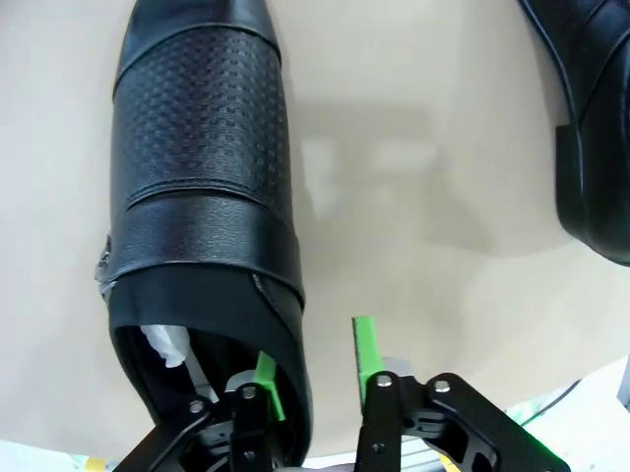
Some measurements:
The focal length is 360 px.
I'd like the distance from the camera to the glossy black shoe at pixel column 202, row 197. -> 4.3 inches or so.
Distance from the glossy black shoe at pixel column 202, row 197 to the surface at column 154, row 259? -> About 1.0 inches.
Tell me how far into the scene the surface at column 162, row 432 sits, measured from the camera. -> 3.4 inches, roughly.
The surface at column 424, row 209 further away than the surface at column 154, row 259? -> yes
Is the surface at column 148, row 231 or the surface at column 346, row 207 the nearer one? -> The surface at column 148, row 231, I think.
